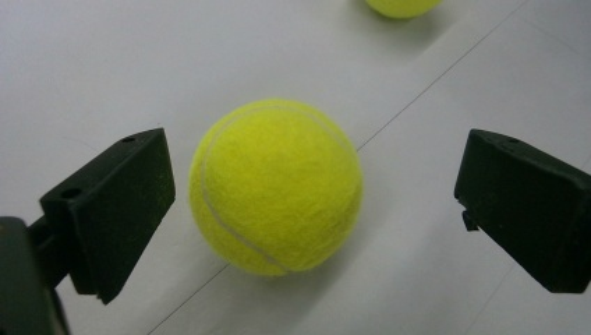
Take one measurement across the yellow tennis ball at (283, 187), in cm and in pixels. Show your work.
True span ≈ 5.8 cm
Edges: (190, 187), (361, 187)
Apparent span = 361 - 190 = 171 px
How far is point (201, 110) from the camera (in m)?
0.17
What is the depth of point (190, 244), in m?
0.14
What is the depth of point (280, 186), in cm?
8.9
